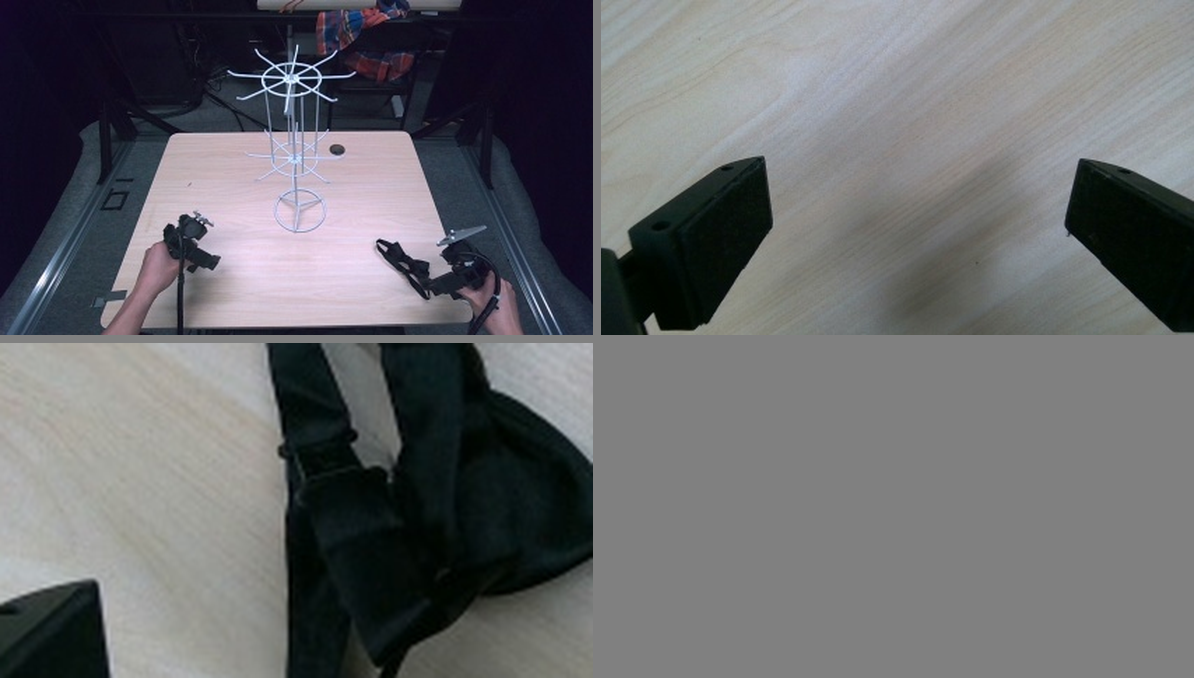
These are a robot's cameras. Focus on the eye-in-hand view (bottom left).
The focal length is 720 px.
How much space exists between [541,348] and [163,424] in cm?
8.4

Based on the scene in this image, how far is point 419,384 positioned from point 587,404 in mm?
43

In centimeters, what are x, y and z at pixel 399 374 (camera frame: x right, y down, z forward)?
(1.9, -2.5, 13.2)

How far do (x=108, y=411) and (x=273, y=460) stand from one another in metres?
0.04

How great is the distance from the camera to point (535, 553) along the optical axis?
0.426 feet

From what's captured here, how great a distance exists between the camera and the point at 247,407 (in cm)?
16.2

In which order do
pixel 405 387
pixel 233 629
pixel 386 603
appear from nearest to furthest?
pixel 386 603, pixel 405 387, pixel 233 629

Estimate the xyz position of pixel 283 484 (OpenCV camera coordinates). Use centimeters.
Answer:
(-0.2, -0.5, 15.7)

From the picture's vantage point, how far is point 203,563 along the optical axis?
0.517 ft

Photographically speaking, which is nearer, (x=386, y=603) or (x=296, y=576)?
(x=386, y=603)

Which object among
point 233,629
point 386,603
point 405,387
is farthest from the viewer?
point 233,629

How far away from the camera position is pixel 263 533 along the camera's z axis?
15.6 centimetres

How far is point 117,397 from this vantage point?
0.17 m

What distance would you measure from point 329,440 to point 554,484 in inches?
1.77

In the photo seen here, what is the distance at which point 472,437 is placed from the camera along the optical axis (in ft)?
0.43

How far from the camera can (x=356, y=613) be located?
4.33 inches

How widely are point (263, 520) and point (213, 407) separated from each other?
2.8 centimetres

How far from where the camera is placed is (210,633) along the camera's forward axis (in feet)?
0.51

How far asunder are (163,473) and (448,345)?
0.225ft

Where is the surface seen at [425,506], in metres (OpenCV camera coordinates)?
(0.023, -0.001, 0.124)

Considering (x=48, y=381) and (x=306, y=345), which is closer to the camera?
(x=306, y=345)

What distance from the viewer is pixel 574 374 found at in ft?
0.49

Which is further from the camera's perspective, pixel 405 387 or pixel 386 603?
pixel 405 387
